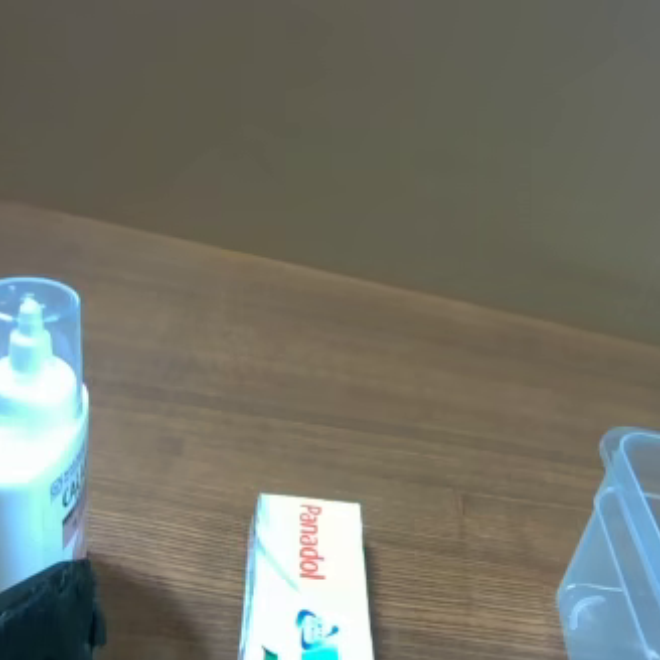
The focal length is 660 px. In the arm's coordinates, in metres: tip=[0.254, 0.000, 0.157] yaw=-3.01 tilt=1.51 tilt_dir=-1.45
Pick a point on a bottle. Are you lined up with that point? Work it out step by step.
Bottle: at (27, 431)
Going straight down, the gripper lands: below the image
Gap right in the image ≈ -0.104 m
Gap up in the image ≈ 0.096 m
Image right, in the arm's axes = (cos(yaw), sin(yaw)) = (cos(-3.01), sin(-3.01)) = (-0.991, -0.131)
Image up, in the arm's axes = (-sin(yaw), cos(yaw)) = (0.131, -0.991)
Move = gap right × image right + gap up × image up = -0.104 × (-0.991, -0.131) + 0.096 × (0.131, -0.991) = (0.116, -0.082) m
New position = tip + move = (0.254, 0.000) + (0.116, -0.082) = (0.370, -0.082) m
Length of the move = √(0.116² + (-0.082)²) = 0.142 m
Lined up (within 0.02 m)? 0.142 ≥ 0.02, so no
